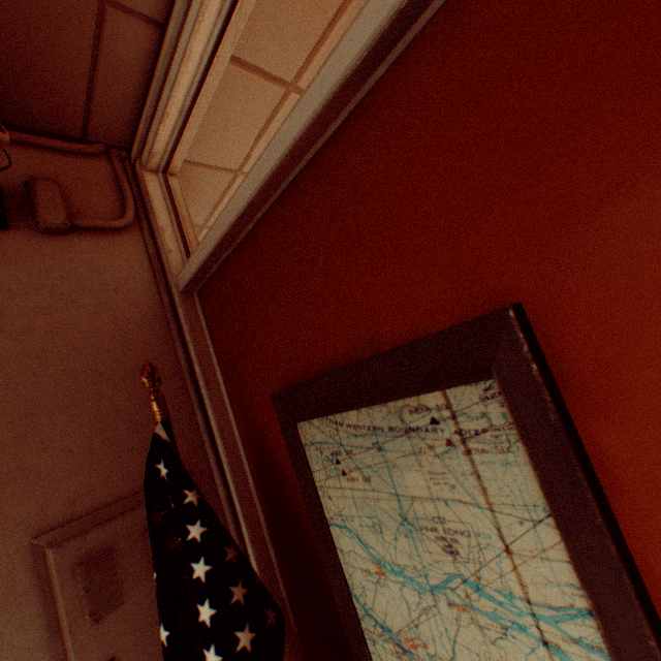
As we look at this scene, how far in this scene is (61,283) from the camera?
1155 millimetres

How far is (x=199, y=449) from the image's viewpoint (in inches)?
49.8

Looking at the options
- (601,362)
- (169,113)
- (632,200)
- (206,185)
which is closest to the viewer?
(632,200)

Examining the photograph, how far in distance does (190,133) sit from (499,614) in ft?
5.65

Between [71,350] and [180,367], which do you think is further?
[180,367]

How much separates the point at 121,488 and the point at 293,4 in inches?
66.8

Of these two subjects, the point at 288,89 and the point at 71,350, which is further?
the point at 288,89

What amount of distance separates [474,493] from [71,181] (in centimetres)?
169

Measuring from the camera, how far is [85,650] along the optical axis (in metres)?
0.90

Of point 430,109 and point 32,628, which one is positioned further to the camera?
point 32,628

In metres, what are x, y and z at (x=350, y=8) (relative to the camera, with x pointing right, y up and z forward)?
(0.07, 1.14, 1.18)

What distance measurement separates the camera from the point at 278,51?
4.05ft

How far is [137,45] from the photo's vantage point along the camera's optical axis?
106 cm

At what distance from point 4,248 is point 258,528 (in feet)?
4.27

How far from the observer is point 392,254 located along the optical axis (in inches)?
27.0

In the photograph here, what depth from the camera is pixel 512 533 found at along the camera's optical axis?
1.85ft

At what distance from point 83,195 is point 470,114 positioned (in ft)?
4.68

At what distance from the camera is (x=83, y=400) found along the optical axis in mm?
1089

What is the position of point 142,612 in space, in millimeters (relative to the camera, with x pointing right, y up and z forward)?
(-570, -854, 1000)

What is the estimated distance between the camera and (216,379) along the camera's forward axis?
4.34ft

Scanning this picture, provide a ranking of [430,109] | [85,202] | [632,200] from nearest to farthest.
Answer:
[632,200]
[430,109]
[85,202]

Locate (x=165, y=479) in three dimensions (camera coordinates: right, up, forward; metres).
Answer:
(-0.45, -0.41, 0.91)

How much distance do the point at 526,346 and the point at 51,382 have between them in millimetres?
1314
